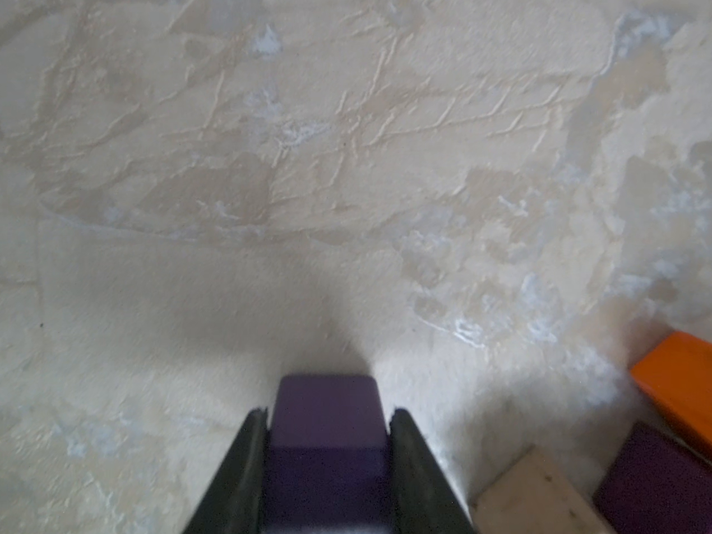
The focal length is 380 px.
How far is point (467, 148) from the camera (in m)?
0.108
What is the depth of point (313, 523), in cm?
7.5
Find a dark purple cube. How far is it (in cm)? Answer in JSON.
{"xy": [670, 504], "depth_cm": 9.9}
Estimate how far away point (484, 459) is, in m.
0.116
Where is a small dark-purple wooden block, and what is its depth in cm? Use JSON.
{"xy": [327, 494], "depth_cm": 7.7}
